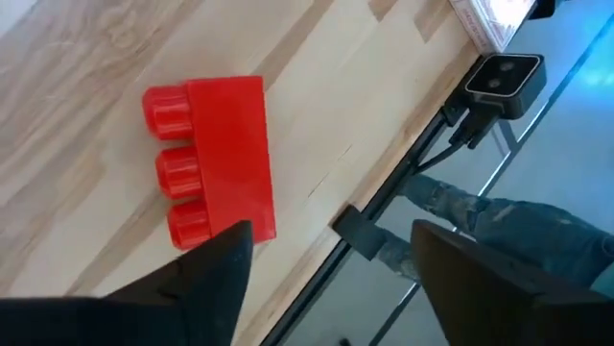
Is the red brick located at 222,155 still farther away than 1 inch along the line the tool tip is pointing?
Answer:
Yep
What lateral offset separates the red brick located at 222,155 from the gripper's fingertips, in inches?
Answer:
2.2 inches to the left, more or less.
